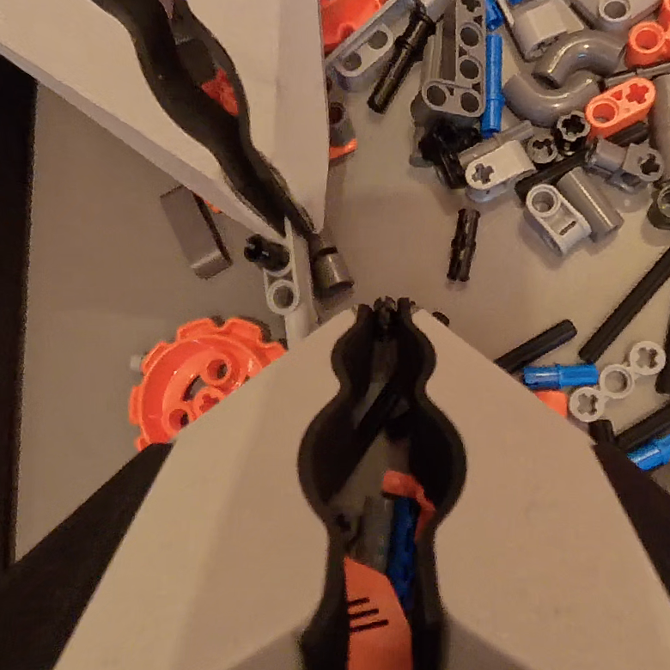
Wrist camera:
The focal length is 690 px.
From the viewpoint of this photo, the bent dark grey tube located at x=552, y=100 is 15.5 centimetres away.
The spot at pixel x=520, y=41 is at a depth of 16.1 centimetres.
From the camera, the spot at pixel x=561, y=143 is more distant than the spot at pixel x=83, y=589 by 8.1 centimetres.
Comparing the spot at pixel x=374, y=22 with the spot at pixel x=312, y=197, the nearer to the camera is the spot at pixel x=312, y=197.
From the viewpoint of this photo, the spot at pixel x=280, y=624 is 6.9 centimetres away.
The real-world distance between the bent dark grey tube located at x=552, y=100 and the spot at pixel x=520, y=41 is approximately 1.8 centimetres.
